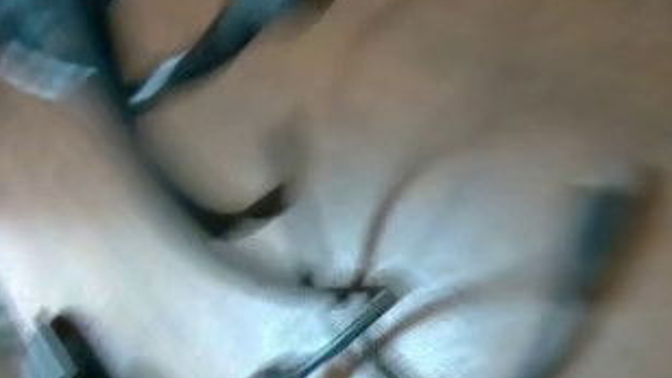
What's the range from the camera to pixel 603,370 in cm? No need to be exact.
21 centimetres
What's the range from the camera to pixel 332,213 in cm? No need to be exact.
33 centimetres
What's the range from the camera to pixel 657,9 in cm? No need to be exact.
21 centimetres
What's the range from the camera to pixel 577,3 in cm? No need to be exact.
23 centimetres
